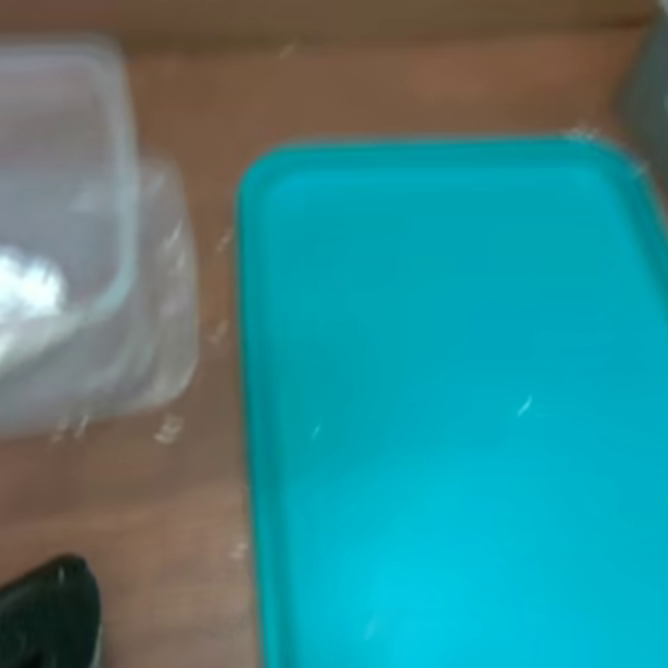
How far is it, along the gripper's heading, from the fingertips to the teal tray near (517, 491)?
a. 0.157m b. 0.238m
b.
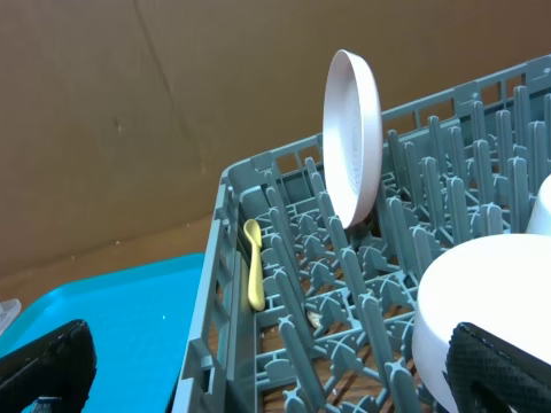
How far is it, along the gripper's heading, from the fingertips to the grey dish rack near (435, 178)?
a. 0.150m b. 0.272m c. 0.494m
b.
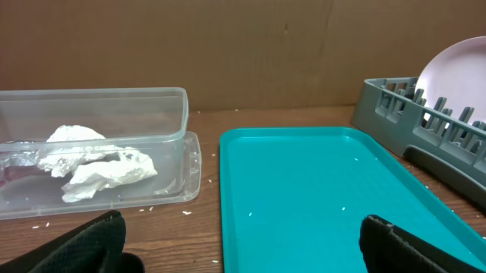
How far is it, along the gripper's heading, from the fingertips to the teal tray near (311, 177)?
a. 0.256m b. 0.129m
a.
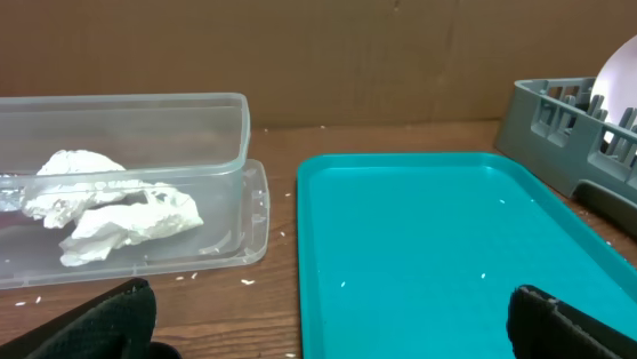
How far is it, along the gripper's heading, from the fingertips to the teal tray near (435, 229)?
a. 0.103m b. 0.256m c. 0.163m
b.
